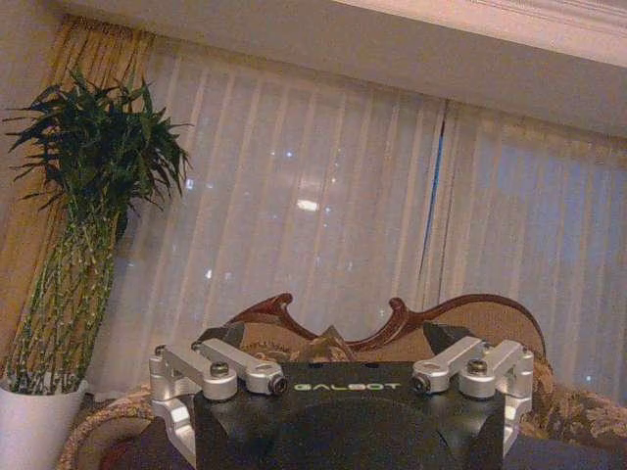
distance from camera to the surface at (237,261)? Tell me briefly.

Roughly 2.55 m.

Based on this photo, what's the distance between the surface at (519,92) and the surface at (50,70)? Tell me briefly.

Somewhere around 2.88 m.

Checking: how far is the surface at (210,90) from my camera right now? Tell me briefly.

About 2.62 m.

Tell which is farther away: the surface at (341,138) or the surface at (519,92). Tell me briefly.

It's the surface at (341,138).

